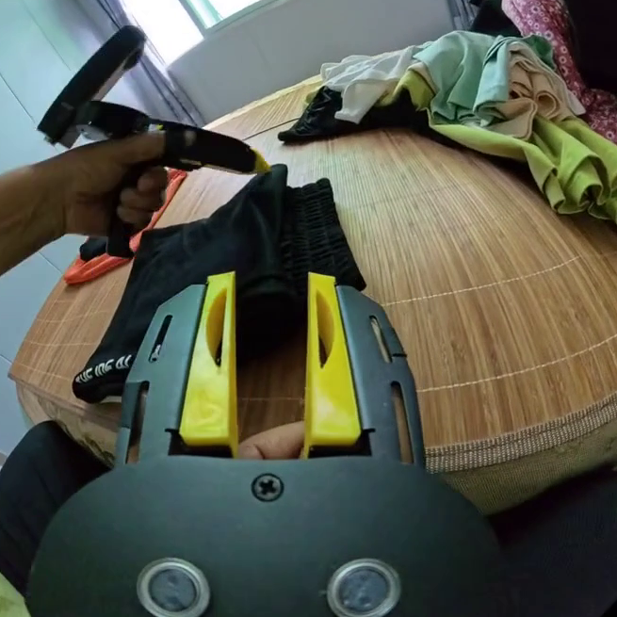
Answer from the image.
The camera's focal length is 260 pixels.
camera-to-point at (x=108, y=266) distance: 50 centimetres
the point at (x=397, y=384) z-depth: 8 centimetres
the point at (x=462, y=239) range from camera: 21 centimetres
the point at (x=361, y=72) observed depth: 41 centimetres
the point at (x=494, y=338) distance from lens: 16 centimetres
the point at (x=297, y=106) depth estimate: 75 centimetres
